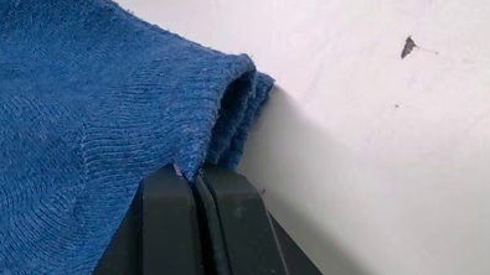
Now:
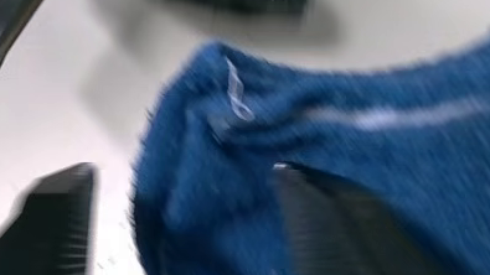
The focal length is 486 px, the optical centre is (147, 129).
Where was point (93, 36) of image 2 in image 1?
out of view
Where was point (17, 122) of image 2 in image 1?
out of view
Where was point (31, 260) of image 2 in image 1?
on the gripper
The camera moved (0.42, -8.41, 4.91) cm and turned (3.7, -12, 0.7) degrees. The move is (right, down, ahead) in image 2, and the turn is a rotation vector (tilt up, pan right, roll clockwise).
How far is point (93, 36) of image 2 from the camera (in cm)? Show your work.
In image 1: out of view, so can't triangulate
Estimated depth ≈ 21.2 cm
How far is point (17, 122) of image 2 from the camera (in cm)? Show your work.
In image 1: out of view, so can't triangulate
Estimated depth ≈ 21.7 cm
